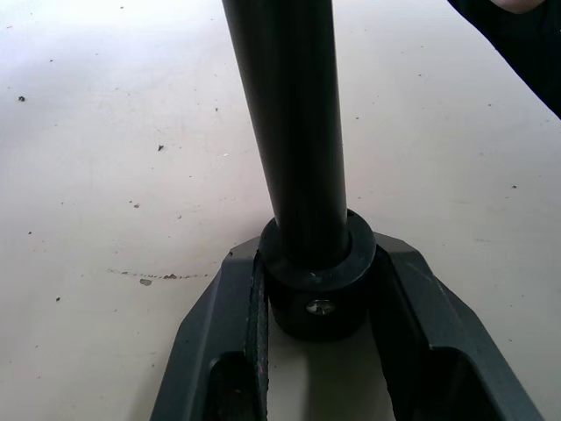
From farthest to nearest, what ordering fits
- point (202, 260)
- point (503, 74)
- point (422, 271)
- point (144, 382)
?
1. point (503, 74)
2. point (202, 260)
3. point (144, 382)
4. point (422, 271)

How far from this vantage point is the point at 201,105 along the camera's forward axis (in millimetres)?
184

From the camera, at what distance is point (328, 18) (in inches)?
2.18

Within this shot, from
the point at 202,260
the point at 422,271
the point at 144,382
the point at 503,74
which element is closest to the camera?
the point at 422,271

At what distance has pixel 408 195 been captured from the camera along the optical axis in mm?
130

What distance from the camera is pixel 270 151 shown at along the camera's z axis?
0.208 ft

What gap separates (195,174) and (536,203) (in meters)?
0.13

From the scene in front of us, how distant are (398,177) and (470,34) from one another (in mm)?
142

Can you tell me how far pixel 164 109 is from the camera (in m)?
0.19

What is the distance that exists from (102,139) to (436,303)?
0.567 ft

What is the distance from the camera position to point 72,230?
136 millimetres

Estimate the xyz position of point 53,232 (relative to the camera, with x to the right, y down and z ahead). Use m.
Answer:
(-0.090, 0.010, 0.136)

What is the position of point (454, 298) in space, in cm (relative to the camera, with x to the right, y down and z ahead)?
(3.4, 1.7, 6.5)

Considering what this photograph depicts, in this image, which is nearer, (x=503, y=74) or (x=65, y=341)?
(x=65, y=341)

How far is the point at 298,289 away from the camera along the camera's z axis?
72 millimetres

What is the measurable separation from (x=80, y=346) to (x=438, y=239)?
0.386ft

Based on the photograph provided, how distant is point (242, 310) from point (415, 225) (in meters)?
0.08

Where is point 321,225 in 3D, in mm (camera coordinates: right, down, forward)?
(9, 3, 71)

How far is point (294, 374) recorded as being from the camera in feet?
0.29

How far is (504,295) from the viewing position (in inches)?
3.87

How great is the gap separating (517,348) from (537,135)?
0.10 metres

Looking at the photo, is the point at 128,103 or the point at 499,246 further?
the point at 128,103
